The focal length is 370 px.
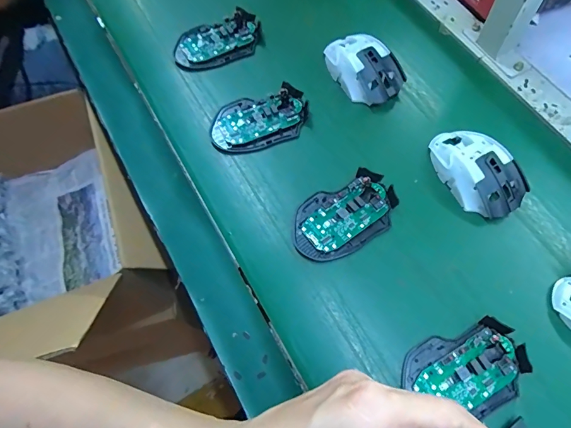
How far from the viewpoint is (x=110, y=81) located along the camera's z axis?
0.48 meters

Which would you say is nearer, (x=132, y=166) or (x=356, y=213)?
(x=356, y=213)

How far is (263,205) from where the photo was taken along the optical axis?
1.311 ft

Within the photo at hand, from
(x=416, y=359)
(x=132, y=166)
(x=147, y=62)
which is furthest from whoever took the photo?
(x=147, y=62)

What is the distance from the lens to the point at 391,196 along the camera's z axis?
0.39 meters

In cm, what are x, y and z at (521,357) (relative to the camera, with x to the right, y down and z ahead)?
(21.0, 12.8, 30.6)

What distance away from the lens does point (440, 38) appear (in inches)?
19.60

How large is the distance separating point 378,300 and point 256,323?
11.8cm

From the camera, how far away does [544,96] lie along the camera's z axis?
1.462 ft

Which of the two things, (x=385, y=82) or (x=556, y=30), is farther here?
(x=556, y=30)

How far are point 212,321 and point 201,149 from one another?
0.20m

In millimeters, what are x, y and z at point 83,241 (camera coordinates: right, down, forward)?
(-375, 53, 735)

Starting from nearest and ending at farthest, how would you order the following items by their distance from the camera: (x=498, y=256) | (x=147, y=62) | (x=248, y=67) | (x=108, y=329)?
(x=498, y=256) → (x=248, y=67) → (x=147, y=62) → (x=108, y=329)

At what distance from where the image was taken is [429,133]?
1.423 ft

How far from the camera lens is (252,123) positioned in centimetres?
43.9

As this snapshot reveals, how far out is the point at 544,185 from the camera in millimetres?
391

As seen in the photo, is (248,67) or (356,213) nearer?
(356,213)

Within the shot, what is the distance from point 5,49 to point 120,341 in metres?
0.55

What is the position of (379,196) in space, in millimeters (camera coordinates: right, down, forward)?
(99, -18, 383)

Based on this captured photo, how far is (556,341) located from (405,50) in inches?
15.18

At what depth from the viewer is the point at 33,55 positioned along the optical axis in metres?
0.73

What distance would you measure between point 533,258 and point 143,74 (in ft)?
1.66

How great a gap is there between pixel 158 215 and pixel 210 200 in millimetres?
55
